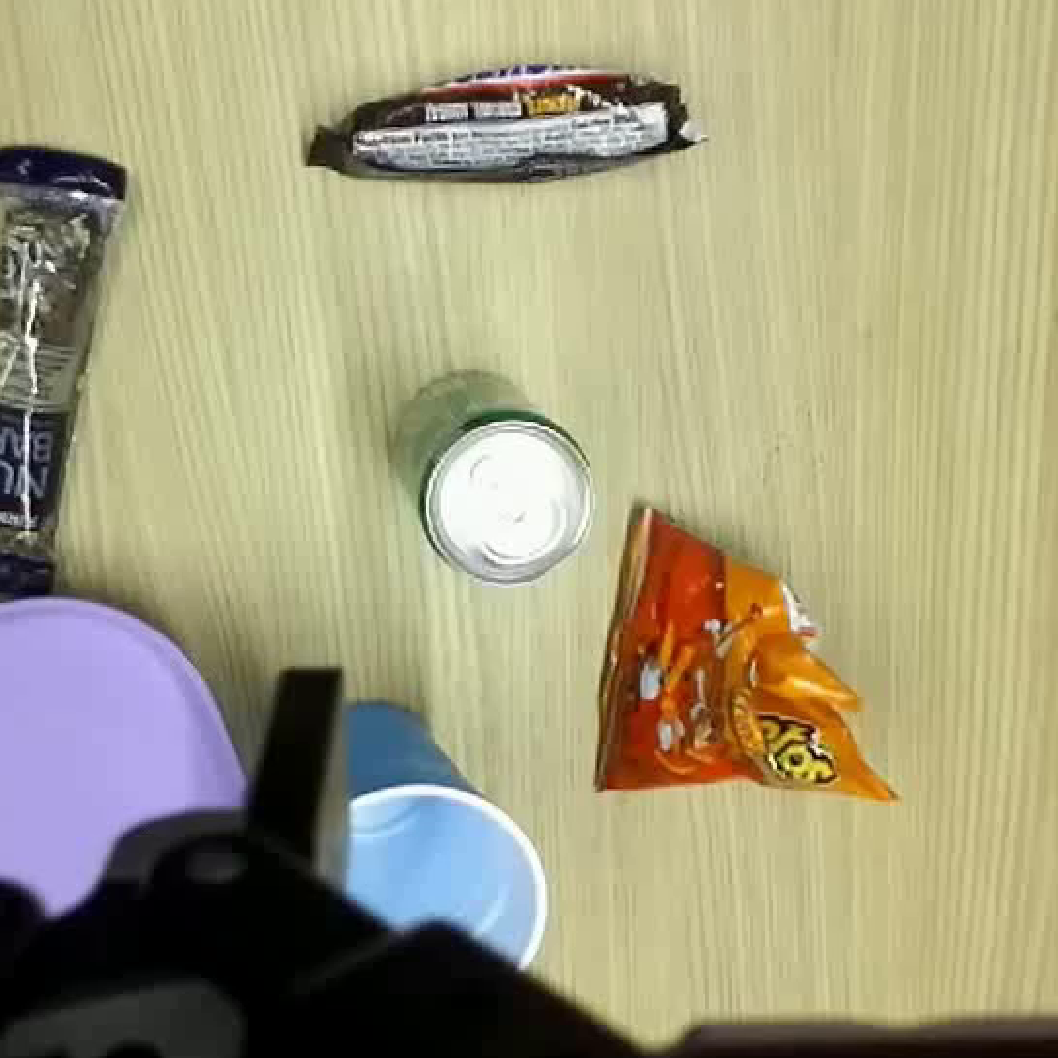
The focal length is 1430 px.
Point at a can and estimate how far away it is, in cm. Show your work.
Location: (490, 461)
Edges: (427, 540), (549, 418)
Apparent size = sqrt((549 - 427)**2 + (540 - 418)**2) = 173 px
Actual size ~ 5.3 cm
Depth = focal length * actual size / apparent size = 1430 * 5.3 / 173 = 43.8 cm
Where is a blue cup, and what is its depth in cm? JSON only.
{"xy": [446, 867], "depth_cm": 53.6}
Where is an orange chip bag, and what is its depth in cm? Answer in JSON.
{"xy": [725, 701], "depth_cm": 54.5}
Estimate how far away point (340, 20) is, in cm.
50.2
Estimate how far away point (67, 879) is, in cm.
57.6
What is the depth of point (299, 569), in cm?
55.6
